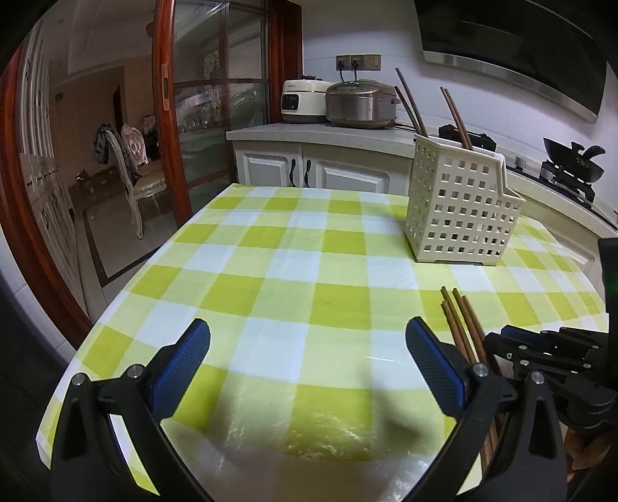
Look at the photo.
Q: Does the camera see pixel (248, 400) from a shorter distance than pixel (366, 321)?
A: yes
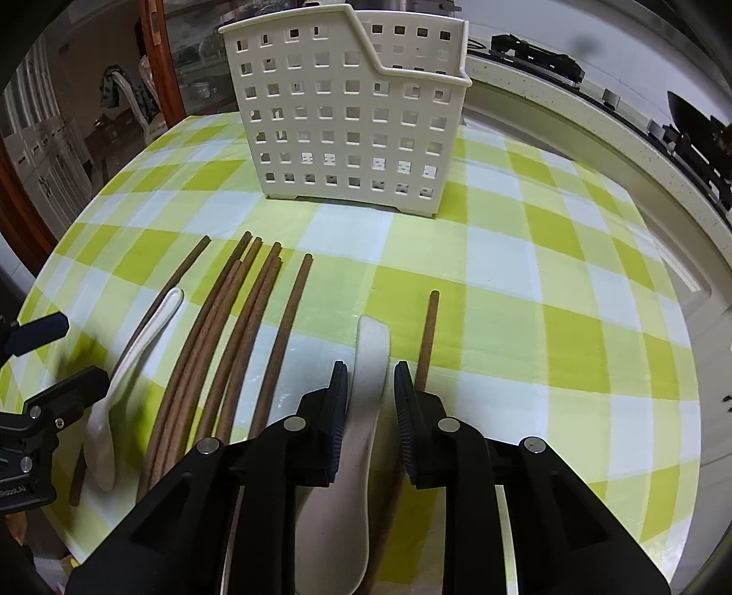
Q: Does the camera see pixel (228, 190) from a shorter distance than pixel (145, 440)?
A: no
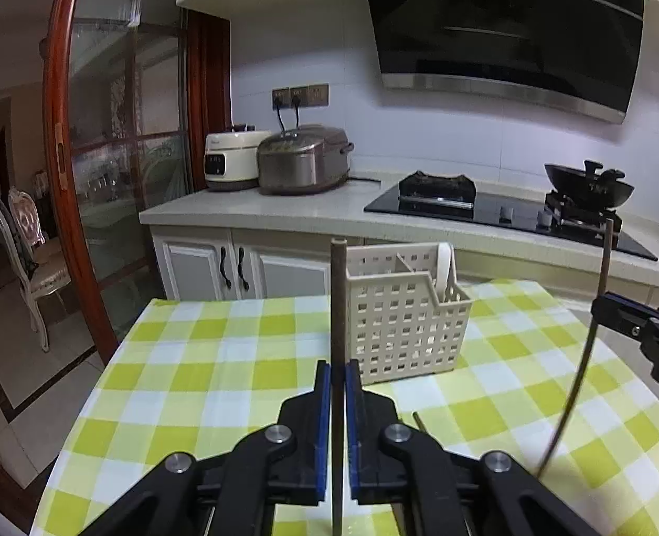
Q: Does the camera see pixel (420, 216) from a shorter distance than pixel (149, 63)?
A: yes
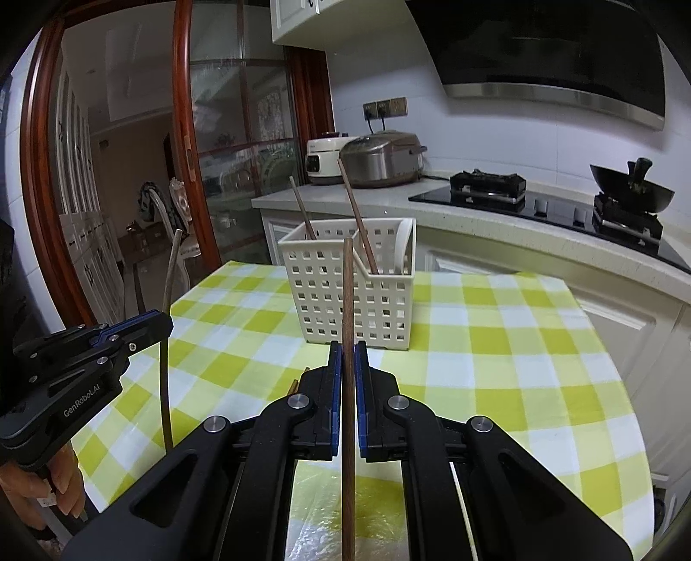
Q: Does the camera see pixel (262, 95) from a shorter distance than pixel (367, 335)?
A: no
